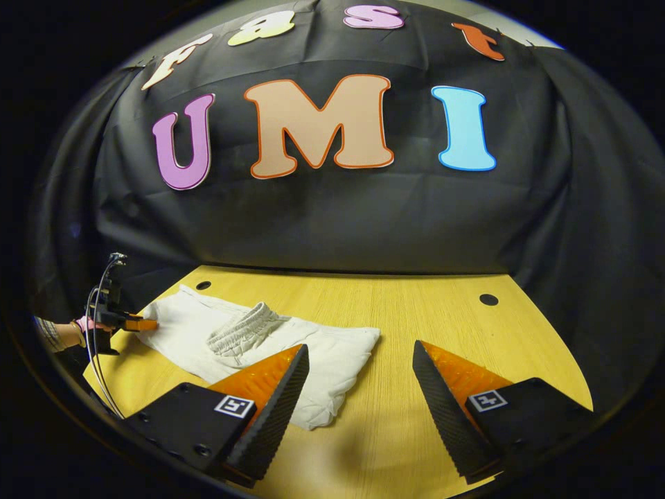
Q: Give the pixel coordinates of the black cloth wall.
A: (356, 215)
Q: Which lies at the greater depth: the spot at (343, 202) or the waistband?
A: The spot at (343, 202) is further.
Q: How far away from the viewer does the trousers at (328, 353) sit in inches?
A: About 13.6 inches from the camera.
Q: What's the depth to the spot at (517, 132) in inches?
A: Looks like 15.0 inches.
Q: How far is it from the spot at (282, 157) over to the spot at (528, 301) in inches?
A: Close to 32.2 inches.
